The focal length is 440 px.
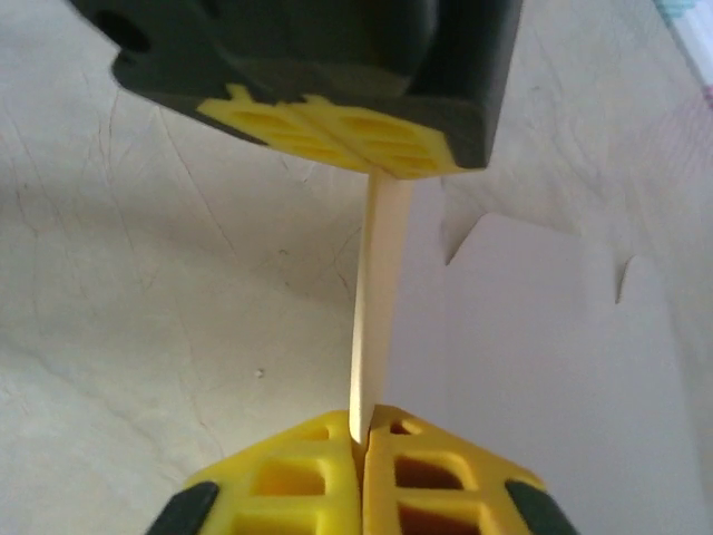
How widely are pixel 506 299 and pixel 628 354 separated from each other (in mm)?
105

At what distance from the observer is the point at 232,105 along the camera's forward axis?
0.063 meters

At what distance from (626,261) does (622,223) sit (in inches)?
1.28

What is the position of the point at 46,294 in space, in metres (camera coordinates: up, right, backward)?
(-0.010, -0.124, -0.176)

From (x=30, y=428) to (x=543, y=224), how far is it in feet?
0.994

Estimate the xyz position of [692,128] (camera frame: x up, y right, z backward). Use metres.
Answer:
(0.140, 0.340, -0.432)

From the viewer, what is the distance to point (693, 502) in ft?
0.904

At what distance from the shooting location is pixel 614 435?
26.8cm

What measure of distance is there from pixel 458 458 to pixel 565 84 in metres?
0.390

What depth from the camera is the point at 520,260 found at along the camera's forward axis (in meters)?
0.284

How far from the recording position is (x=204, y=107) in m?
0.066

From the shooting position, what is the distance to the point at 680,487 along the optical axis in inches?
10.83

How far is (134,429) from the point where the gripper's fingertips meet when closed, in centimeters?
12.3

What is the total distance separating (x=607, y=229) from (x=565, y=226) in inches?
1.77

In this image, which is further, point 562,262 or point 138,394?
point 562,262

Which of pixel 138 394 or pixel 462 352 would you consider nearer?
pixel 138 394

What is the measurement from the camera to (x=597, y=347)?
0.286m

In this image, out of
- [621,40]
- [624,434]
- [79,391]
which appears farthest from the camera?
[621,40]

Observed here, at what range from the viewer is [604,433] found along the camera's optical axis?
0.871ft

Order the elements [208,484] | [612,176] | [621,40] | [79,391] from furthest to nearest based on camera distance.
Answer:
[621,40] → [612,176] → [79,391] → [208,484]

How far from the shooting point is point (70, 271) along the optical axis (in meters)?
0.182

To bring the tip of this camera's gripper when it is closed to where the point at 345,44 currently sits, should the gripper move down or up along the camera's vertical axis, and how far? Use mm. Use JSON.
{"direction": "up", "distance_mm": 55}

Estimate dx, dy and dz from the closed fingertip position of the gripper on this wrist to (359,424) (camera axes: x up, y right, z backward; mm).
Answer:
(7, 0, 13)

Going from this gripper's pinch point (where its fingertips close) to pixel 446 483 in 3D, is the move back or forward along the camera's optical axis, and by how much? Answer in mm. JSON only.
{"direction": "back", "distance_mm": 21}

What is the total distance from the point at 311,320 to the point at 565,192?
0.224 metres

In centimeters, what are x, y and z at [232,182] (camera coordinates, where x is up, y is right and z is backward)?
(4.4, -6.1, -22.3)

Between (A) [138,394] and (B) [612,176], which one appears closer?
(A) [138,394]
